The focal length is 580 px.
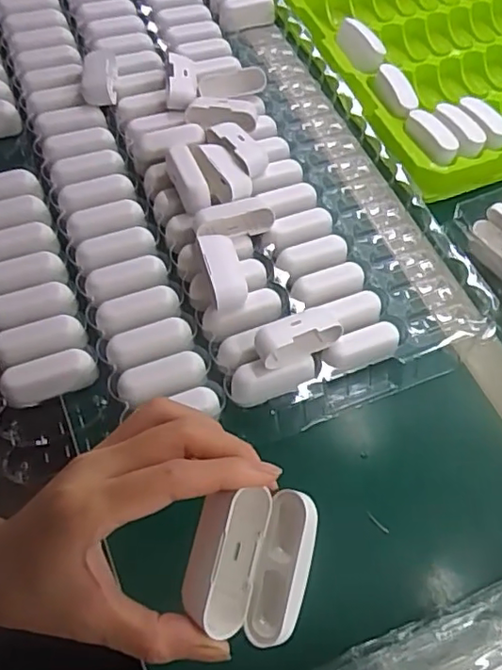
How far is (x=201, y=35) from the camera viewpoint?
0.609 m

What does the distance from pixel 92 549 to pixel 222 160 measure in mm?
345

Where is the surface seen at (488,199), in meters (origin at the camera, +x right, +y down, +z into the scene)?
(0.213, -0.122, 0.504)

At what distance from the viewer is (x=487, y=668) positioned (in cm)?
26.5

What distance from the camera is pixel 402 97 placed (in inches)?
22.53

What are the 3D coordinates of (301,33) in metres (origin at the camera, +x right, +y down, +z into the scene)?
(0.056, -0.330, 0.630)

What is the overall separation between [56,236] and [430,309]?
0.317 meters

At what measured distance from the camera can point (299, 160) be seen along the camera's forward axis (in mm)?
530

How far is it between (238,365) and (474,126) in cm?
33.2

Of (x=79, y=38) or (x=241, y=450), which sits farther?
(x=79, y=38)

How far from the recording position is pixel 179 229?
483mm

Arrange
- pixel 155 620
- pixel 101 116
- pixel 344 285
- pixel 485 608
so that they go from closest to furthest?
pixel 155 620 < pixel 485 608 < pixel 344 285 < pixel 101 116

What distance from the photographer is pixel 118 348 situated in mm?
428

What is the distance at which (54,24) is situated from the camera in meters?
0.611

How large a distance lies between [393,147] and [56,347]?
0.358 meters

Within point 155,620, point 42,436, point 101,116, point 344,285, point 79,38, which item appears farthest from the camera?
point 79,38

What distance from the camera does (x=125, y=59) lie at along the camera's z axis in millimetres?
580

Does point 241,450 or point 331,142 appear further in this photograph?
point 331,142

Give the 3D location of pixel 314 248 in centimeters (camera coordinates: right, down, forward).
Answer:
(5.3, -7.2, 47.7)

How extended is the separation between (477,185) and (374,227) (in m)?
0.126

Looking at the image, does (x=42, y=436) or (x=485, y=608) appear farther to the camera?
(x=42, y=436)

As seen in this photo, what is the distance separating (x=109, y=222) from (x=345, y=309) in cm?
20.7

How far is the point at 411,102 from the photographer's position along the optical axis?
0.572m
